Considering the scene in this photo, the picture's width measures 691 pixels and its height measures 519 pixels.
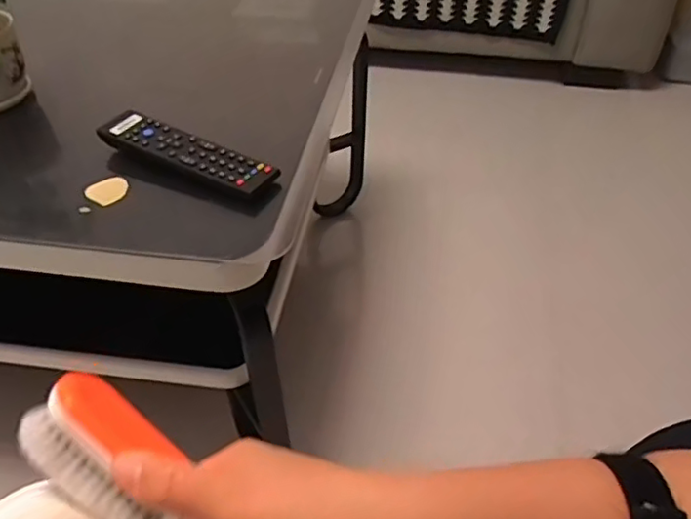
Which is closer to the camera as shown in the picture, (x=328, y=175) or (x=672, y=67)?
(x=328, y=175)

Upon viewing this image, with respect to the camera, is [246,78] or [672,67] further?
[672,67]

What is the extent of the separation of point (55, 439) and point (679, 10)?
1685 millimetres

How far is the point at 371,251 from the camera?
2531 millimetres

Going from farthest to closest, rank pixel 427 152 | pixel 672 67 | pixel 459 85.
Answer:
pixel 427 152 > pixel 459 85 > pixel 672 67

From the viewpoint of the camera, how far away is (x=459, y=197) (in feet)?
7.455

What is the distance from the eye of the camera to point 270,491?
0.266 meters

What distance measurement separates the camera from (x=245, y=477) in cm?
26.9

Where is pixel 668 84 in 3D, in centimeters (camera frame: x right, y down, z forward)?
(84.3, -45.8, 161.9)

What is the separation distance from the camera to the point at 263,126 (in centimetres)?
84.6

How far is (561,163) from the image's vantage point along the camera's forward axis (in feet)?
6.662

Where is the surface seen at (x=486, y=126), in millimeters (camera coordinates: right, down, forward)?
(443, -419, 1947)

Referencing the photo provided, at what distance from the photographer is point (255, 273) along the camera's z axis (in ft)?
1.894

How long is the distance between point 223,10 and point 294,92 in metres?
0.194

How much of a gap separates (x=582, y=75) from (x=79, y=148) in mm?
1290

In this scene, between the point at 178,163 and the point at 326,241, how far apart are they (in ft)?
2.398

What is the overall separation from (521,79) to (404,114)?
385mm

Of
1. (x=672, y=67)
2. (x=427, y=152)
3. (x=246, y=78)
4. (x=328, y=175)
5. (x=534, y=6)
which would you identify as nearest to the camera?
(x=246, y=78)

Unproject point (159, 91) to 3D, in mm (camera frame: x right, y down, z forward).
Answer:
(-254, -230, 846)

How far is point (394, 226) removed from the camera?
7.865ft

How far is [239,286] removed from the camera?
0.574 metres

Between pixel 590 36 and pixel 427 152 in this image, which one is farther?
pixel 427 152

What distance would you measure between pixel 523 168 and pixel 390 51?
68.4cm
